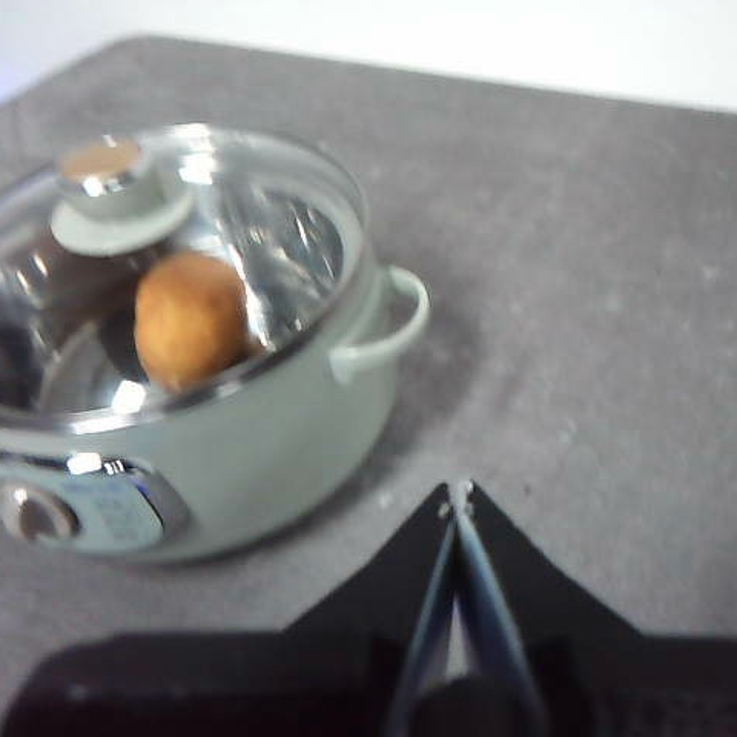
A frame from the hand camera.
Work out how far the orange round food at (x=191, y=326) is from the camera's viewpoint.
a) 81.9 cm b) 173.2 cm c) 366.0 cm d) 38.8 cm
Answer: d
